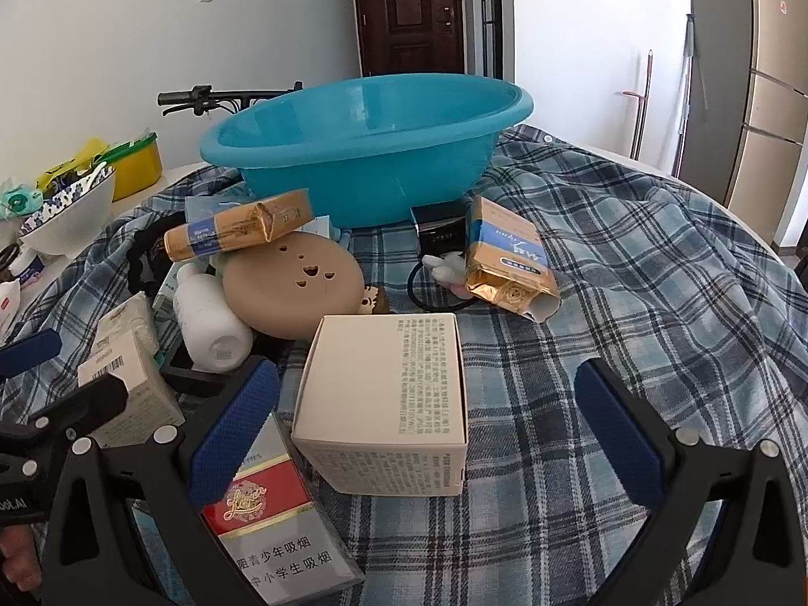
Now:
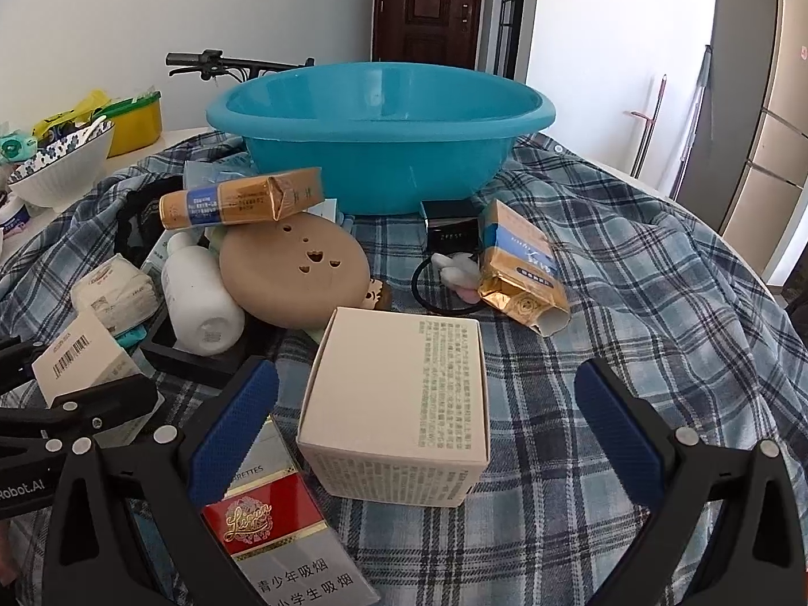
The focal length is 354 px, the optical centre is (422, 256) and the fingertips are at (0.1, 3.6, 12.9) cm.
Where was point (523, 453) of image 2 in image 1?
[523, 437]
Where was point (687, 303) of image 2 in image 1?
[685, 274]
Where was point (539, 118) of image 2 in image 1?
[516, 111]
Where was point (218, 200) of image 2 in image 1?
[216, 229]
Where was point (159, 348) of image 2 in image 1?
[176, 370]
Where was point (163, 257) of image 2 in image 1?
[174, 288]
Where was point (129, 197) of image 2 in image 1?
[137, 236]
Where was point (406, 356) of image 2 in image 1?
[387, 353]
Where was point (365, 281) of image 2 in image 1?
[359, 289]
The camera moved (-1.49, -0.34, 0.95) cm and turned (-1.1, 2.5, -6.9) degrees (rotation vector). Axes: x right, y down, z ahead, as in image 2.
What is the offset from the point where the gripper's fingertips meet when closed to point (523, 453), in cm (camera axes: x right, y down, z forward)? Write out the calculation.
In image 1: (523, 437)
Lens distortion: too large to triangulate
Depth by eye: about 13.5 cm
Right of the camera: about 4.5 cm
Down from the camera: about 8.7 cm
Offset = (right, down, depth) - fingertips = (4.5, 8.7, 13.5) - (0.1, 3.6, 12.9) = (4.4, 5.1, 0.6) cm
Between the fingers? no
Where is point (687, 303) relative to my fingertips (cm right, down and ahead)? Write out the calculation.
In image 1: (685, 274)
Lens distortion: too large to triangulate
Depth by eye: about 19.7 cm
Right of the camera: about 18.8 cm
Down from the camera: about 3.4 cm
Offset = (right, down, depth) - fingertips = (18.8, 3.4, 19.7) - (0.1, 3.6, 12.9) = (18.7, -0.2, 6.8) cm
Between the fingers? no
